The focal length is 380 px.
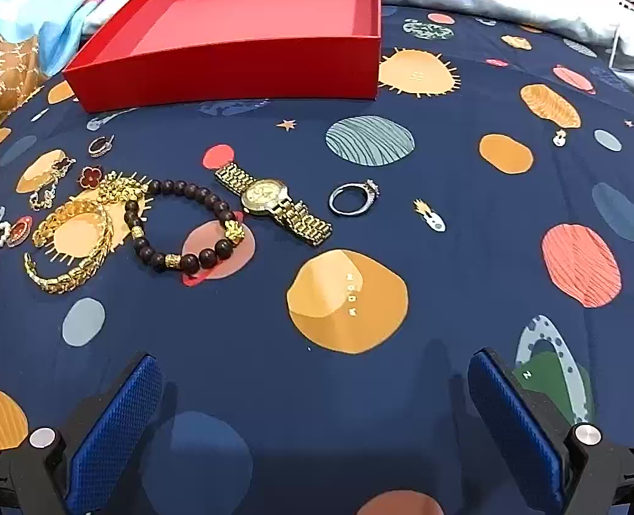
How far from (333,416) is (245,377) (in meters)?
0.04

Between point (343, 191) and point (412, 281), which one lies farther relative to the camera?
point (343, 191)

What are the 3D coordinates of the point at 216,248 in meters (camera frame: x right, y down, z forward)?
(-0.044, -0.004, 0.165)

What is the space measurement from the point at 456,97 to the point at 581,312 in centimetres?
17.1

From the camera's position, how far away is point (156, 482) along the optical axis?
0.358ft

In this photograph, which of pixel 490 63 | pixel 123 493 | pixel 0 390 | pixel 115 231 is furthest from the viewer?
pixel 490 63

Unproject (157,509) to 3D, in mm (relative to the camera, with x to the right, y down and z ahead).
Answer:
(-55, 87, 103)

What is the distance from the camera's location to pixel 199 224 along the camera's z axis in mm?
181

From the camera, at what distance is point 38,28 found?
33.1 centimetres

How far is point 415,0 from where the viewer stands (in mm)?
357

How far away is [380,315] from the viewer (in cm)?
14.4

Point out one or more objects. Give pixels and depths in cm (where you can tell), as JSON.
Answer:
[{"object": "pale blue pillow", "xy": [559, 3], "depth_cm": 34.9}, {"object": "gold chain bracelet", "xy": [78, 235]}, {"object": "dark bead bracelet", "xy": [184, 230]}, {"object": "empty red box", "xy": [246, 21], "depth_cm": 31.1}, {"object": "gold watch", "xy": [274, 203], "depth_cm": 17.7}, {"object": "silver ring", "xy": [354, 196]}]

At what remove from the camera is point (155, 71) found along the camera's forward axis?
226 mm

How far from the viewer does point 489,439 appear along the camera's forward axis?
0.11 m

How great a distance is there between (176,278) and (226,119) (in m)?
0.12

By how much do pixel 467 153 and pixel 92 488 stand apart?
0.728 feet

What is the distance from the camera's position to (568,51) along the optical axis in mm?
322

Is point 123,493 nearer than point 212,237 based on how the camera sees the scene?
Yes
